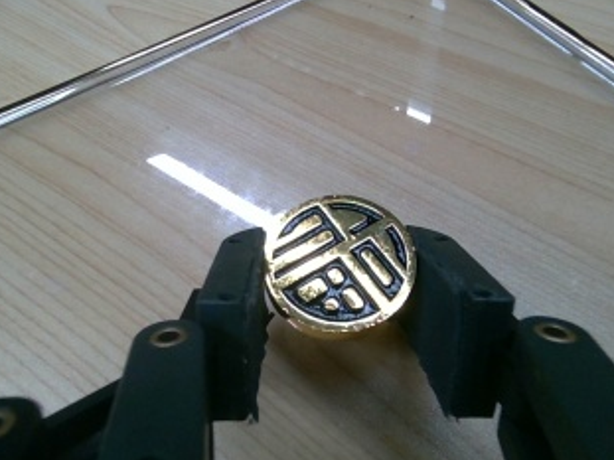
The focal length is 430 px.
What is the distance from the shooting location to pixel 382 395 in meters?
0.106

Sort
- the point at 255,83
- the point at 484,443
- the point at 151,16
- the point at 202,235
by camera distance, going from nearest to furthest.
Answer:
the point at 484,443, the point at 202,235, the point at 255,83, the point at 151,16

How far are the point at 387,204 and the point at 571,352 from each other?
0.075 meters

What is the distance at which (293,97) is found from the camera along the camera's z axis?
6.11 inches

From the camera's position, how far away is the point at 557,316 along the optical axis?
0.371ft

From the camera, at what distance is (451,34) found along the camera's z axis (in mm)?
167

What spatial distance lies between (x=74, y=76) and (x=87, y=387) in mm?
123

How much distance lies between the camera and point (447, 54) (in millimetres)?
161

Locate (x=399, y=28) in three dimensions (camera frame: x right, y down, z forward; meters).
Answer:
(0.037, -0.080, 0.170)

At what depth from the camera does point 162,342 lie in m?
0.067

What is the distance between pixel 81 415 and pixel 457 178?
4.59 inches

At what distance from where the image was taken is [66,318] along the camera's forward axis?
120 millimetres

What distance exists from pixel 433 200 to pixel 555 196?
3.6 cm

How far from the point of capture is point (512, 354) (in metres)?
0.068

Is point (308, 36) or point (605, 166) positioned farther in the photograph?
point (308, 36)

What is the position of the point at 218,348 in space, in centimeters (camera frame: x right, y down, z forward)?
(-1.5, 1.9, 7.0)

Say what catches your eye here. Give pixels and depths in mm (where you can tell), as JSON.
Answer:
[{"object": "round black-and-gold patterned disc", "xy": [338, 267], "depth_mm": 87}, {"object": "clear glass tray", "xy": [77, 85]}]

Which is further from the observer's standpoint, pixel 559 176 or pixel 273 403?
pixel 559 176
